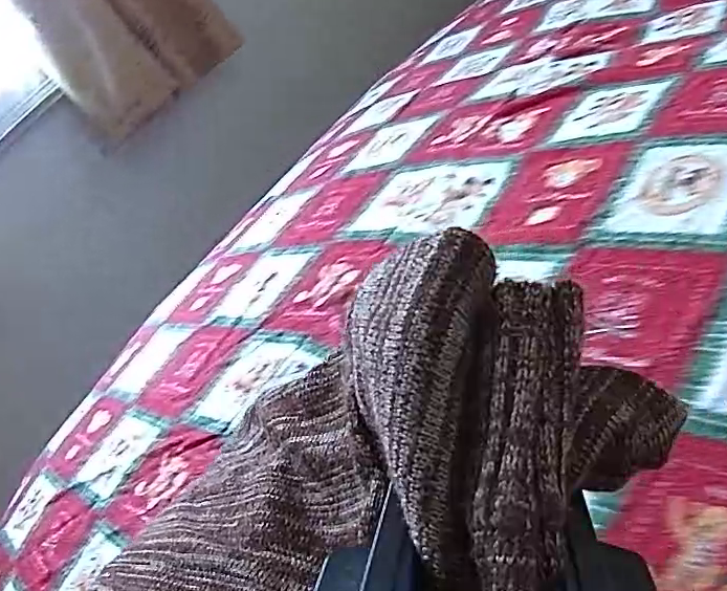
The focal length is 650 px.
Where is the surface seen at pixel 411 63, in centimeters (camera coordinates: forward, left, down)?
(85.6, -5.8, -32.2)

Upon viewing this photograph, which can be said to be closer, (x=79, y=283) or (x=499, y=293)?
(x=499, y=293)

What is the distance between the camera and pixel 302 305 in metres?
0.48

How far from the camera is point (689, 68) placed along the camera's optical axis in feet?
1.35

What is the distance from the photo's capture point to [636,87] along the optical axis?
0.43 meters

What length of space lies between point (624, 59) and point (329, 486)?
492mm

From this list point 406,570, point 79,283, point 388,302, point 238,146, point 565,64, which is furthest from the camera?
point 238,146

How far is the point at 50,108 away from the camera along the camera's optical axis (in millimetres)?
1287

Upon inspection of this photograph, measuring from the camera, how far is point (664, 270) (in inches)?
11.25

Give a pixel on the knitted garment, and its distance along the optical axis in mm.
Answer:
(475, 402), 101 mm

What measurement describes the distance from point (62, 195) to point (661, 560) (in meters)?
1.40

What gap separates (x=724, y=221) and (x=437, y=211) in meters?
0.22

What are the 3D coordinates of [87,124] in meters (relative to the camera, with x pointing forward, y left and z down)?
(1.340, 0.638, -0.386)

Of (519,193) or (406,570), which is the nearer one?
(406,570)

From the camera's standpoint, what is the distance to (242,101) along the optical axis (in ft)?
5.06

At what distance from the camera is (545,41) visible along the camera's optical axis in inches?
24.99

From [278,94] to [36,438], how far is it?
3.312 ft

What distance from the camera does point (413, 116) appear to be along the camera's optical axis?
645 millimetres
